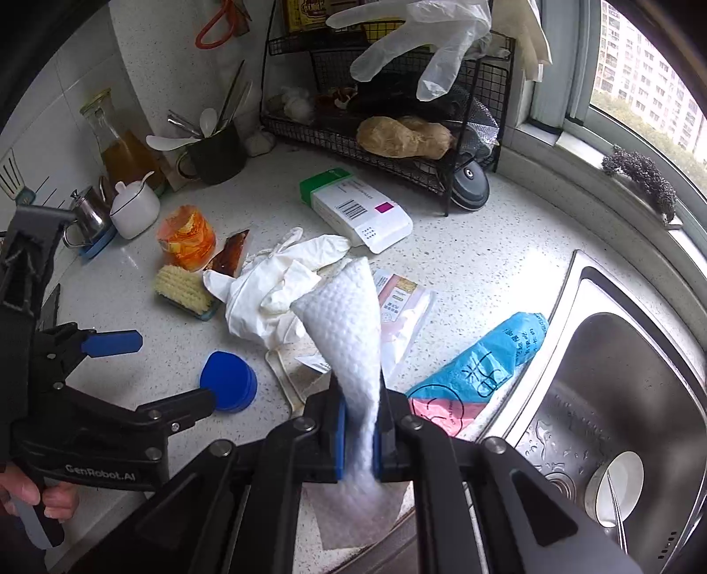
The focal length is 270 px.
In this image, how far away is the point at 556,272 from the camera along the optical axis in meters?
0.220

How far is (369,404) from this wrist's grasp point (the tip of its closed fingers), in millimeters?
39

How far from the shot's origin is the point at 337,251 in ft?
0.784

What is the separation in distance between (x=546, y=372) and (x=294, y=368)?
0.204m

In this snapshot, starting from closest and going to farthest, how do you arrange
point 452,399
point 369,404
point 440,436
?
point 440,436 < point 369,404 < point 452,399

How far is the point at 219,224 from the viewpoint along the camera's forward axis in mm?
305

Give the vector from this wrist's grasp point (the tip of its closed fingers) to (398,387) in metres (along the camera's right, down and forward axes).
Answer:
(0.029, 0.026, 0.053)

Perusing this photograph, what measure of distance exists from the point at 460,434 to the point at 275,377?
14.1 centimetres

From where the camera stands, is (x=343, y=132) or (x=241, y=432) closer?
(x=241, y=432)

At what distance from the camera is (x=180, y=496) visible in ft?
0.139

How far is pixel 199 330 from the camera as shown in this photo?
223 millimetres

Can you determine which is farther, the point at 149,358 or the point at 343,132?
the point at 343,132

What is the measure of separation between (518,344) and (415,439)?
0.418ft

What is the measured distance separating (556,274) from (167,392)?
39.4cm

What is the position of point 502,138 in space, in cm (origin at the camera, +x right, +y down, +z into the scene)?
(19.3, -21.3, 26.9)

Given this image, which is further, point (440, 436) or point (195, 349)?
point (195, 349)

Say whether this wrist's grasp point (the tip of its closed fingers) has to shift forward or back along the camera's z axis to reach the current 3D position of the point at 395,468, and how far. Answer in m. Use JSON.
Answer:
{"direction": "back", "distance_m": 0.067}

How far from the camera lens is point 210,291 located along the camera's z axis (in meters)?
0.208

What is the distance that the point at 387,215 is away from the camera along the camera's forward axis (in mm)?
246

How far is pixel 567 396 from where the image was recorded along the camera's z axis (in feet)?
0.533

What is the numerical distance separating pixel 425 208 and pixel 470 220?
0.052 metres

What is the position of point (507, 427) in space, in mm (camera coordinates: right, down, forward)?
(109, 91, 155)

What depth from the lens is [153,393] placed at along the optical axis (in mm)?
192

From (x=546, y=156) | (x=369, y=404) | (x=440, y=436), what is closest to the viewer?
(x=440, y=436)

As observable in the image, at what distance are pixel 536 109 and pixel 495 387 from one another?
0.373 metres

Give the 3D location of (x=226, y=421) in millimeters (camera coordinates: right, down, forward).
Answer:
(-100, 94, 177)

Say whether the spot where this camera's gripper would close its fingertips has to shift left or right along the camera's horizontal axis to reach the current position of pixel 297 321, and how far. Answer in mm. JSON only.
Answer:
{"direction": "left", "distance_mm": 41}
